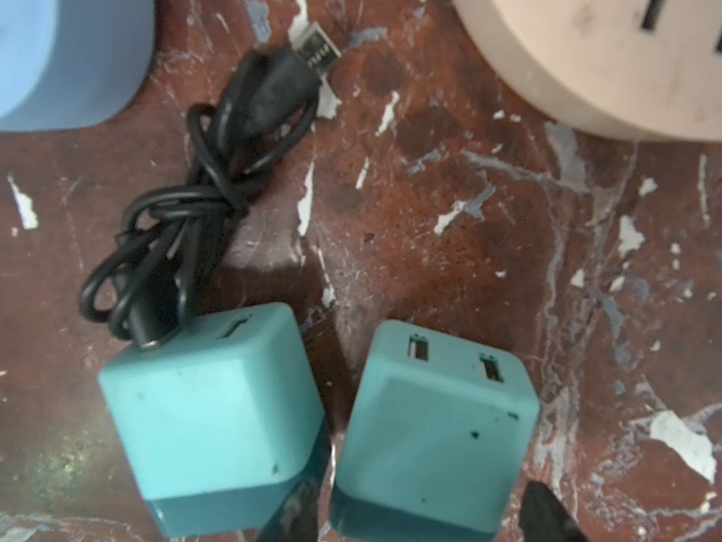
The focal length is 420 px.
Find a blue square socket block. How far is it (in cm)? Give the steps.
Position in the image: (444, 414)
Edges: (349, 422), (519, 471)
Apparent size = sqrt((519 - 349)^2 + (471 - 422)^2) = 177 px
Real size ≈ 3.9 cm
Depth = focal length * real size / apparent size = 420 * 3.9 / 177 = 9.3 cm
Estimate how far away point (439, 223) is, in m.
0.11
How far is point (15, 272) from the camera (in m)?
0.12
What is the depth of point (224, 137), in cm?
8.7
